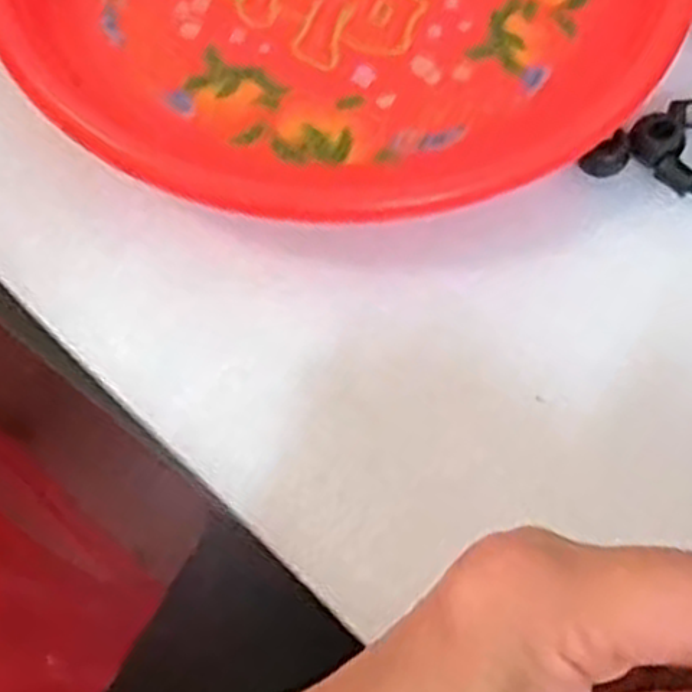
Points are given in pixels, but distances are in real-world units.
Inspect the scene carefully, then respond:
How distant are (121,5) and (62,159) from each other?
66mm

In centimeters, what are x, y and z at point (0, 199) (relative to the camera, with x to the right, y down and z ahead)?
(-11.0, -4.7, 34.9)

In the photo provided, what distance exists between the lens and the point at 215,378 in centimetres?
32.1

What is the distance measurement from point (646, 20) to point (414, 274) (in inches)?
4.59

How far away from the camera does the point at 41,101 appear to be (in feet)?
1.158

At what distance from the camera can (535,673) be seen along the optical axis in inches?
8.30

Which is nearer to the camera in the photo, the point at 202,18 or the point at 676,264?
the point at 676,264

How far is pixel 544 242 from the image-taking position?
337 mm

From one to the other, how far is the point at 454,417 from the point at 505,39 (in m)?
0.138

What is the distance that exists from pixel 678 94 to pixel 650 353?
0.095 metres

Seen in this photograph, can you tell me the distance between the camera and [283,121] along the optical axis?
0.354 m

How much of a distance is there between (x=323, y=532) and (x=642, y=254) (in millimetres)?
131

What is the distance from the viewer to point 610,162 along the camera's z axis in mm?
344

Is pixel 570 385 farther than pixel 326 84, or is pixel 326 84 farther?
pixel 326 84

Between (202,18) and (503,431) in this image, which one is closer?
(503,431)

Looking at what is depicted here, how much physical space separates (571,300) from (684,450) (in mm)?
56

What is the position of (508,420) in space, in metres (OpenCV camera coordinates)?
(0.048, 0.021, 0.316)

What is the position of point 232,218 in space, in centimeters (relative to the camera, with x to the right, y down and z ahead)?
(-3.5, -4.0, 33.8)

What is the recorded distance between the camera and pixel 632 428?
0.316 m

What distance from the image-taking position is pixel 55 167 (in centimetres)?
34.6

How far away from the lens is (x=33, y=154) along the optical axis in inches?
13.70
